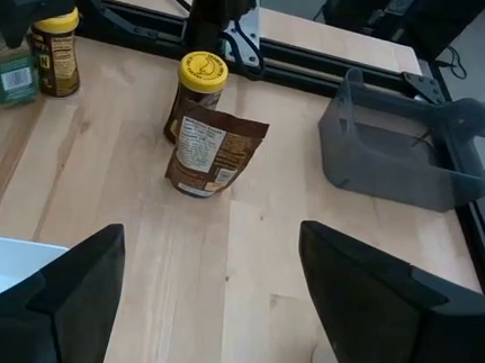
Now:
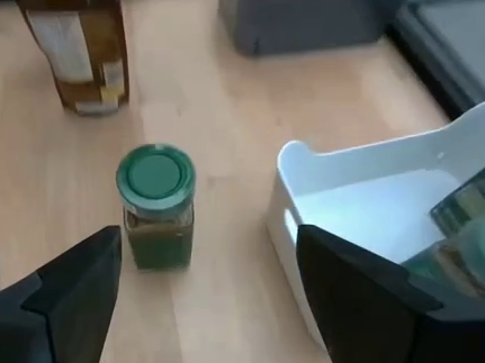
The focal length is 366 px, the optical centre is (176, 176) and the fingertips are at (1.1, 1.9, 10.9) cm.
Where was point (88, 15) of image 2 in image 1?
[234, 134]
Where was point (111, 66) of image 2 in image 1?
[227, 171]
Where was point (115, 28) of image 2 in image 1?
[248, 149]
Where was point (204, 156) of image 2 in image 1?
[272, 271]
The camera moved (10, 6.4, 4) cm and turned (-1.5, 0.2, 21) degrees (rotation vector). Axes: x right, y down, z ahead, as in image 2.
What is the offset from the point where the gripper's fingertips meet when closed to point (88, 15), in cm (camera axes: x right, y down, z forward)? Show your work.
Match in image 1: (234, 134)
Lens distortion: small
Without the rotation = (234, 134) rotated by (1.5, -0.2, -21) degrees = (212, 107)
Shift in x = 212 − 88 = 124 px
Pixels from centre = 212 − 176 = 36 px
Depth = (focal length × move right − pixels from centre × move ahead) ÷ shift = (366 × 10 − 36 × 4) ÷ 124 = (3660 − 144) ÷ 124 = 3516 ÷ 124 = 28.4 cm
Right of the camera = (x − centre x) × depth ÷ focal length = (88 − 176) × 28.4 ÷ 366 = -6.8 cm
Down from the camera = (y − centre y) × depth ÷ focal length = (15 − 176) × 28.4 ÷ 366 = -12.5 cm
Offset = (right, down, depth) − fingertips = (-6.8, -12.5, 28.4) − (1.1, 1.9, 10.9) = (-7.9, -14.4, 17.5) cm
Between the fingers? no
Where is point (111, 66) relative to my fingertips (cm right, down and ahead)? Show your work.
Match in image 1: (227, 171)
Lens distortion: small
Without the rotation = (227, 171) rotated by (1.5, -0.2, -21) degrees = (219, 144)
Shift in x = 219 − 111 = 108 px
Pixels from centre = 219 − 176 = 43 px
Depth = (focal length × move right − pixels from centre × move ahead) ÷ shift = (366 × 10 − 43 × 4) ÷ 108 = (3660 − 172) ÷ 108 = 3488 ÷ 108 = 32.3 cm
Right of the camera = (x − centre x) × depth ÷ focal length = (111 − 176) × 32.3 ÷ 366 = -5.7 cm
Down from the camera = (y − centre y) × depth ÷ focal length = (66 − 176) × 32.3 ÷ 366 = -9.7 cm
Offset = (right, down, depth) − fingertips = (-5.7, -9.7, 32.3) − (1.1, 1.9, 10.9) = (-6.8, -11.6, 21.4) cm
Between the fingers? no
